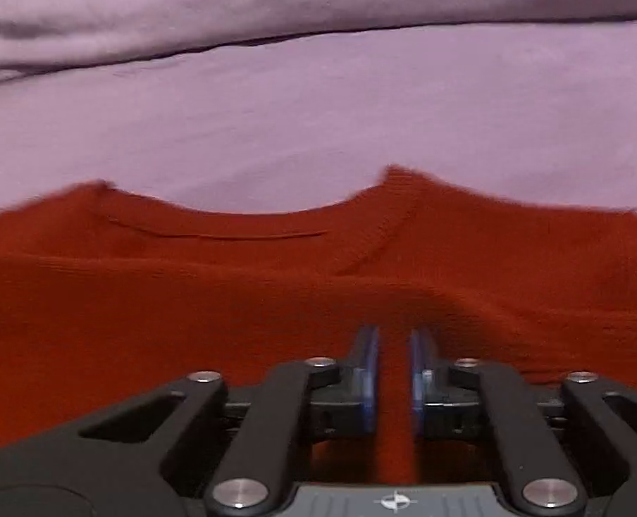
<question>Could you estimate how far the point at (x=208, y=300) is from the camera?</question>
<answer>roughly 16.0cm</answer>
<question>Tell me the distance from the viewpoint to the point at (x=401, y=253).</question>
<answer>roughly 20.1cm</answer>
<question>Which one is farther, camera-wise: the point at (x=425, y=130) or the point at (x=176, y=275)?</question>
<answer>the point at (x=425, y=130)</answer>
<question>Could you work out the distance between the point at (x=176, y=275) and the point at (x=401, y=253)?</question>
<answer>roughly 8.6cm</answer>
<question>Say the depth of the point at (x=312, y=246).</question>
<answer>roughly 21.5cm</answer>
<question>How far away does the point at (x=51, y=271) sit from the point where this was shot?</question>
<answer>roughly 18.3cm</answer>
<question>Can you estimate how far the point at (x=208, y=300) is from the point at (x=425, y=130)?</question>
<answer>roughly 18.9cm</answer>
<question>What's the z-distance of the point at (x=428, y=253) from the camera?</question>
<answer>roughly 19.8cm</answer>
